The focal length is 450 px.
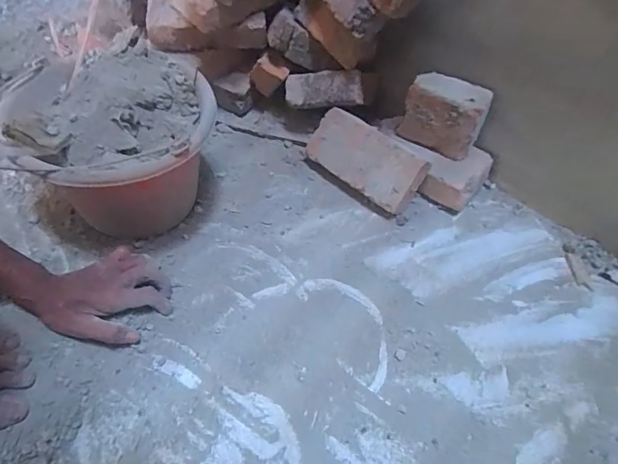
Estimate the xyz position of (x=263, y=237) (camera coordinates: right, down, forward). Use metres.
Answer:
(-0.064, 0.009, 0.629)

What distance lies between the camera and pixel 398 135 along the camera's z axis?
697 millimetres

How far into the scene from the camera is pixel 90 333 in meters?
0.488

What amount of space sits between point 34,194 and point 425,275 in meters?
0.562

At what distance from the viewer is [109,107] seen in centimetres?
51.1

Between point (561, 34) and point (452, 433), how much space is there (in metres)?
0.482

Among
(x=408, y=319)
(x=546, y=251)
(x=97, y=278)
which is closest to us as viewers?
(x=97, y=278)

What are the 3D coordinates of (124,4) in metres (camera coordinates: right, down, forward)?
(-0.275, -0.337, 0.683)

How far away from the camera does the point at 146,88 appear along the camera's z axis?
1.807ft

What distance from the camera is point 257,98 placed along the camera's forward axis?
74.5 centimetres

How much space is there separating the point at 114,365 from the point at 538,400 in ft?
1.589

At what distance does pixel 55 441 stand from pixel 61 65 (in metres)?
0.457

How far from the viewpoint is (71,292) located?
0.487m

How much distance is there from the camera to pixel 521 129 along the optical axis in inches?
25.04

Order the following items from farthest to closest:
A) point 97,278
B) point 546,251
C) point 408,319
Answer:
point 546,251 > point 408,319 > point 97,278

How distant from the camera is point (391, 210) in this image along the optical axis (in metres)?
0.648

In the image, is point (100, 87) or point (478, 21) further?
point (478, 21)

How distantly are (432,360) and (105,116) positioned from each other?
1.540 ft

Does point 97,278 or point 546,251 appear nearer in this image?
point 97,278

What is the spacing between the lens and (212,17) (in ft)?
2.048

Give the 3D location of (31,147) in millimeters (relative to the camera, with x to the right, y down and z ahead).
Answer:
(-295, -89, 478)

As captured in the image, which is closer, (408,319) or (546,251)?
(408,319)

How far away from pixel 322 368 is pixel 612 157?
0.452 m
